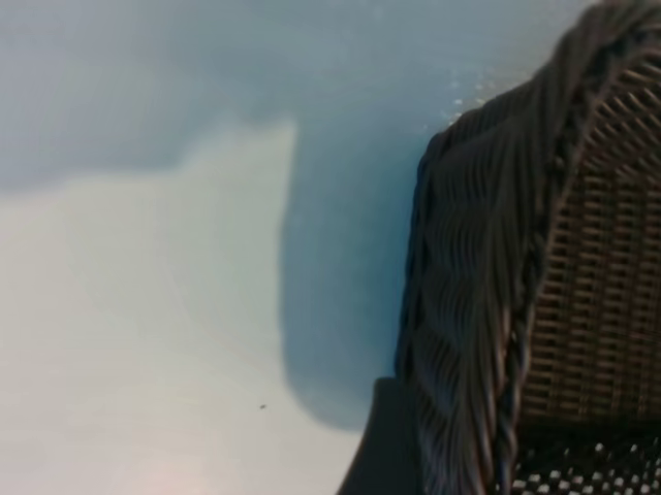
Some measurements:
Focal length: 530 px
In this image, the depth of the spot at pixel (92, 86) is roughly 151 mm.
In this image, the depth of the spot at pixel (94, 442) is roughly 169 mm.
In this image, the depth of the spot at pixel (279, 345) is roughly 187 mm.
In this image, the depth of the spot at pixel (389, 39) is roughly 181 mm.
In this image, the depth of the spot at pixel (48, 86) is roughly 146 mm.
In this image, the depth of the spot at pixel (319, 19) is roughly 171 mm.
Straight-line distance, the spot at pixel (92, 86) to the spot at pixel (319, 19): 71 mm.
